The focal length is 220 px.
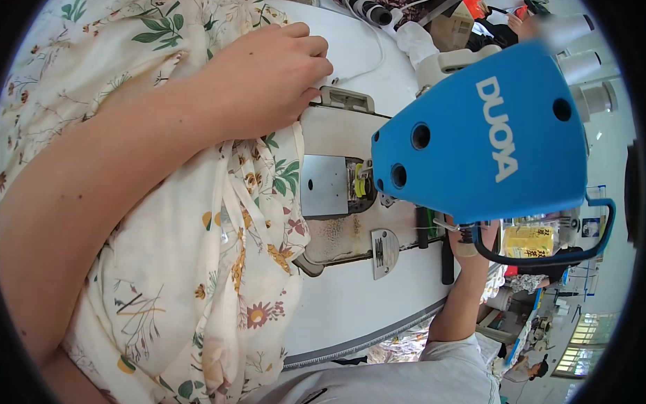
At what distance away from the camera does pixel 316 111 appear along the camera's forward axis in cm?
22.6

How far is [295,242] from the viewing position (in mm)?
197

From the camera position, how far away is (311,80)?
15.4 centimetres

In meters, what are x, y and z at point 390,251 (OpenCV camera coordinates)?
(0.085, 0.062, 0.257)

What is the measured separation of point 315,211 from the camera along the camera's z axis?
8.70 inches

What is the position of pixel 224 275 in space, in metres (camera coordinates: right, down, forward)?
(-0.066, 0.050, 0.128)

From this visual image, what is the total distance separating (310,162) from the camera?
22.0 centimetres

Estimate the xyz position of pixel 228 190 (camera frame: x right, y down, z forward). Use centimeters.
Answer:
(-7.2, -0.9, 15.1)

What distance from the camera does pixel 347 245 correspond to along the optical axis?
235mm

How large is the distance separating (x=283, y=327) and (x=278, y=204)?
10.8cm

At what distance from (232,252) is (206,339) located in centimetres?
6.7

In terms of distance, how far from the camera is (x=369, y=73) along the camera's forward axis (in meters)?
0.260

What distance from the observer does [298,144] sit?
213mm

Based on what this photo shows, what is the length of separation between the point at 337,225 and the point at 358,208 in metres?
0.033

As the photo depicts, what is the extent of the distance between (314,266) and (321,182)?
0.090 m

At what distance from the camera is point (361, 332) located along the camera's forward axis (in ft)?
0.793
